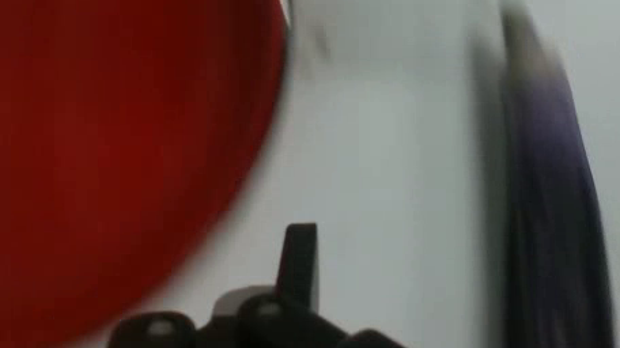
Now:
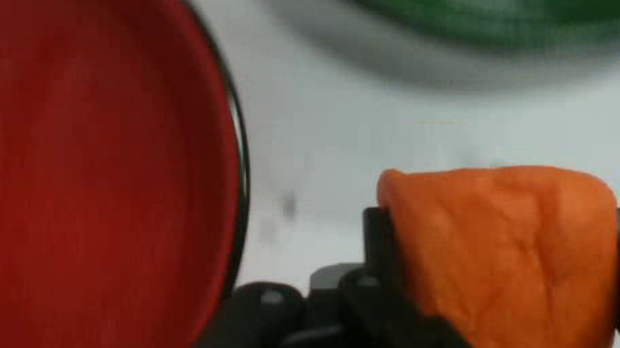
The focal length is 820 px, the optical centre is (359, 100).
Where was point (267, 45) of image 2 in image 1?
out of view
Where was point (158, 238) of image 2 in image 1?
[210, 68]
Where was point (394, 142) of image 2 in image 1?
out of view
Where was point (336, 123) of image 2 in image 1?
out of view
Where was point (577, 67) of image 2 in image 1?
out of view
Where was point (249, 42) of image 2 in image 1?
out of view
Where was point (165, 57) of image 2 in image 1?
out of view
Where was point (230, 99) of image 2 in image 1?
out of view
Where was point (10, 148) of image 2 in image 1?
out of view
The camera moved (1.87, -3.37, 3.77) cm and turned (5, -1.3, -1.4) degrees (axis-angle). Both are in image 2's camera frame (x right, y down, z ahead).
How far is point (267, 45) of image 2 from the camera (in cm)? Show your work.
In image 1: out of view, so can't triangulate
Estimated depth ≈ 32.7 cm
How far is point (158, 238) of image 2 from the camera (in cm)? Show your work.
In image 1: (210, 68)
Lens distortion: small
Corrected for the turn = (210, 68) rotated by (-5, 1.3, 1.4) degrees = (229, 136)
Disparity in y = 136 - 238 = -102 px
Pixels from centre = 136 - 100 = 36 px
Depth = (focal length * move down - pixels from centre * move ahead) / disparity = (820 * (-3.37) - 36 * 3.77) / (-102) = (-2763.4 - 135.72) / (-102) = -2899.12 / (-102) = 28.4 cm
